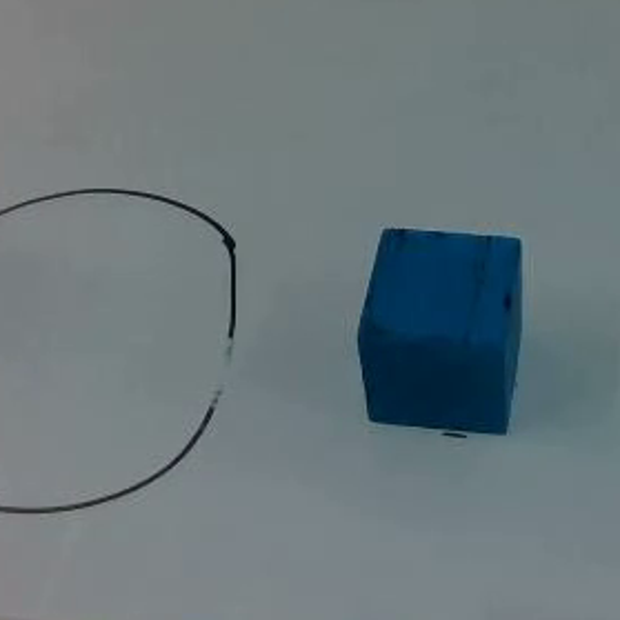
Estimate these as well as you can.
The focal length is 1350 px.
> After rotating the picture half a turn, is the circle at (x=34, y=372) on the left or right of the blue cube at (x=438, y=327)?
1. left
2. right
2
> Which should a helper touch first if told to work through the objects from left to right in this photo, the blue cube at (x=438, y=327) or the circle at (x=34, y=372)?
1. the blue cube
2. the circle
2
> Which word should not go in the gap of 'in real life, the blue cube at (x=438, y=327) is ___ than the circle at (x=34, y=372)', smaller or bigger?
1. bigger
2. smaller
1
